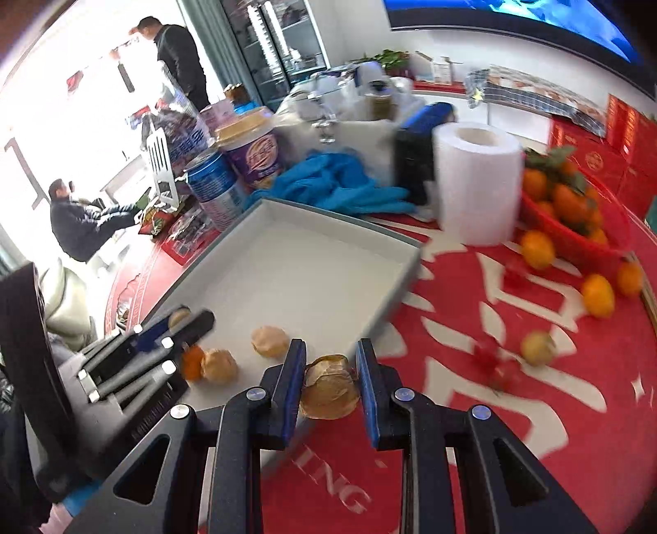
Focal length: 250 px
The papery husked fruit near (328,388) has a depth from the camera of 10 centimetres.
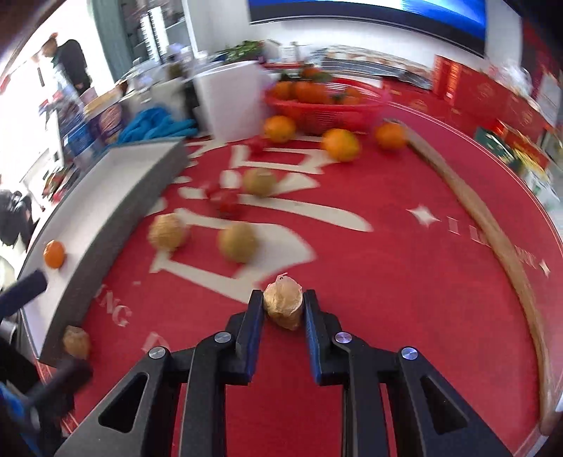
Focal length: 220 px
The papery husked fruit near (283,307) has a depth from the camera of 10 centimetres.
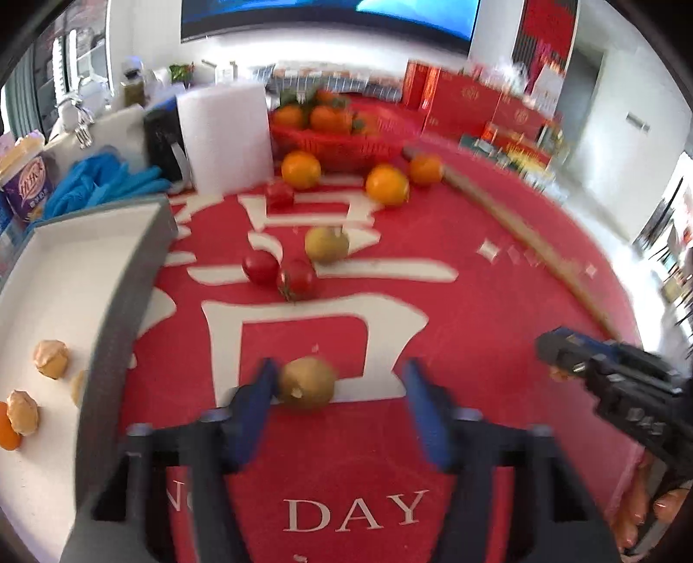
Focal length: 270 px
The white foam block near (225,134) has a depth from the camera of 17 centimetres.
